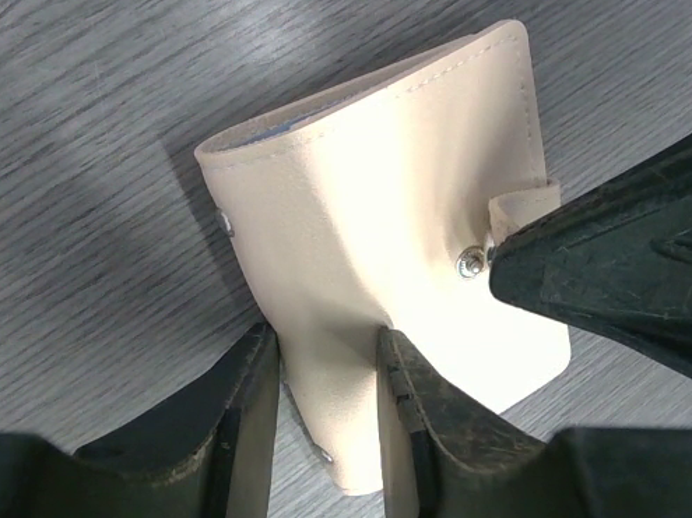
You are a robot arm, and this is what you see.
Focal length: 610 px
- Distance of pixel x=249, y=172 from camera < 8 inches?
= Yes.
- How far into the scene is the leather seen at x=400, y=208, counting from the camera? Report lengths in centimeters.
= 13.2
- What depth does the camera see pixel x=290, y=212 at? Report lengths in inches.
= 4.7
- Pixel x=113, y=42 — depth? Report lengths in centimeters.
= 11.4
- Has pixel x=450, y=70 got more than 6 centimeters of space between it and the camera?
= Yes.
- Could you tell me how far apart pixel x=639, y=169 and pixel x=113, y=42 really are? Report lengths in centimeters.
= 10.2
